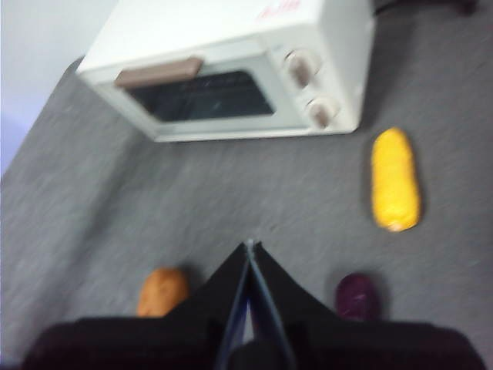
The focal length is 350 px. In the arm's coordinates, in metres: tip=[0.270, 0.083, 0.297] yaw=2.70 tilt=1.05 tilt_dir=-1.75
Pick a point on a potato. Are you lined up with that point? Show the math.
Potato: at (162, 290)
Going straight down, the gripper lands at: (366, 365)
Offset right in the picture ≈ -0.224 m
Offset up in the picture ≈ 0.086 m
Picture right, in the arm's axes = (cos(yaw), sin(yaw)) = (cos(2.70), sin(2.70)) = (-0.904, 0.427)
Picture up, in the arm's axes = (-sin(yaw), cos(yaw)) = (-0.427, -0.904)
Move = offset right * picture right + offset up * picture up = -0.224 * (-0.904, 0.427) + 0.086 * (-0.427, -0.904) = (0.166, -0.173) m
Goal = tip + move = (0.270, 0.083) + (0.166, -0.173) = (0.436, -0.090) m
Distance to move = sqrt(0.166^2 + (-0.173)^2) = 0.240 m
Lined up (within 0.02 m)? 0.240 >= 0.02, so no
